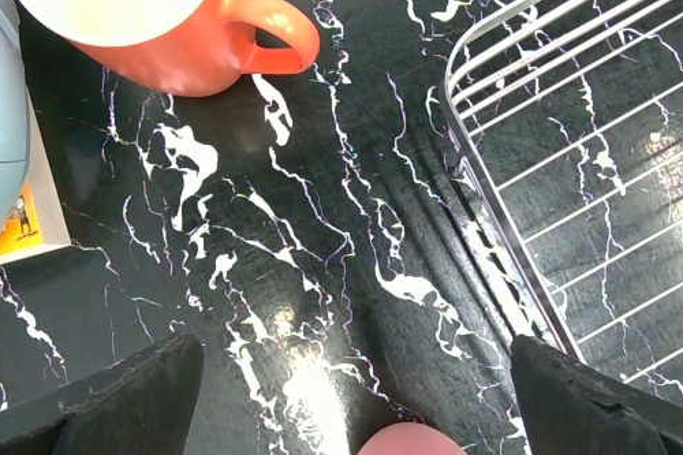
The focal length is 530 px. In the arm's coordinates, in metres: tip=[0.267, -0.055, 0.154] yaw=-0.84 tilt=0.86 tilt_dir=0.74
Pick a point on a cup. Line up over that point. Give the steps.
Cup: at (167, 14)
Spot straight below the gripper: (363, 308)
Gap right in the image ≈ -0.071 m
Gap up in the image ≈ 0.112 m
Image right, in the arm's axes = (cos(yaw), sin(yaw)) = (cos(-0.84), sin(-0.84)) = (0.667, -0.745)
Image up, in the arm's axes = (-sin(yaw), cos(yaw)) = (0.745, 0.667)
Move = gap right * image right + gap up * image up = -0.071 * (0.667, -0.745) + 0.112 * (0.745, 0.667) = (0.036, 0.128) m
Goal = tip + move = (0.267, -0.055) + (0.036, 0.128) = (0.303, 0.073) m
Length of the move = sqrt(0.036^2 + 0.128^2) = 0.133 m
Lined up to begin with (within 0.02 m)? 0.133 >= 0.02, so no
